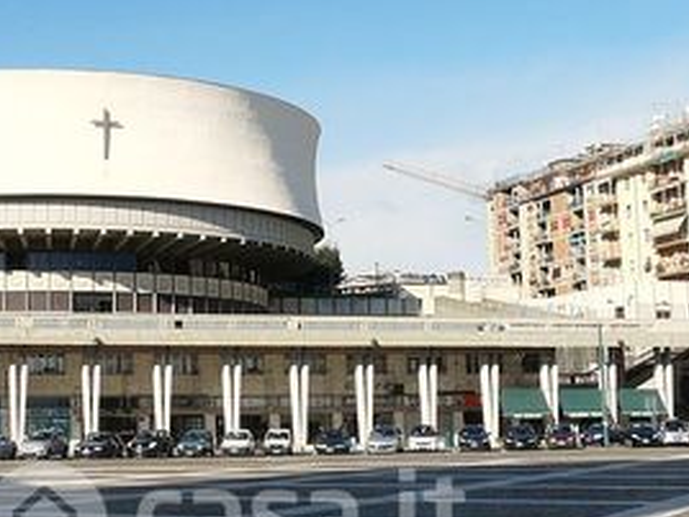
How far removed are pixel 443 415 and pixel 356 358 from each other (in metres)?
6.72

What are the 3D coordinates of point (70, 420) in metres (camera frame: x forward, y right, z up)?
(72.03, -15.08, -8.94)

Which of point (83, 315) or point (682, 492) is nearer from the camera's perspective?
point (682, 492)

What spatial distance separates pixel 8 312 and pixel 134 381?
9.20 m

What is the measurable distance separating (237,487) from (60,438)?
98.0 ft

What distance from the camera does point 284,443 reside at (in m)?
64.9

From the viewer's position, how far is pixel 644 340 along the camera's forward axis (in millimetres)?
80340

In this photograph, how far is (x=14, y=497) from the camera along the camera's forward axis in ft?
96.5

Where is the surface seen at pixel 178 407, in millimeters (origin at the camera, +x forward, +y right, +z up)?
(74605, -9418, -8460)

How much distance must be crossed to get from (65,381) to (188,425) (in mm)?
7751

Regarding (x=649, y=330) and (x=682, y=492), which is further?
(x=649, y=330)

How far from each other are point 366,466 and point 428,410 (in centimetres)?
3291

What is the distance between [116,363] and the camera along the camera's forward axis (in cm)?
7319

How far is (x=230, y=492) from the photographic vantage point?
103ft

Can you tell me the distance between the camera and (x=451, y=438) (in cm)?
6941

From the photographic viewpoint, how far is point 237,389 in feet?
244

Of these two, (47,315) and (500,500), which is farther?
(47,315)

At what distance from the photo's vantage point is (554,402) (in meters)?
79.6

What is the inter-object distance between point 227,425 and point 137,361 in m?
6.18

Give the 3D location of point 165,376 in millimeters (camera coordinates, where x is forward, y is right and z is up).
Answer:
(72786, -9911, -6565)

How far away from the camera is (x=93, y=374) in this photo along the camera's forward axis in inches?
2814
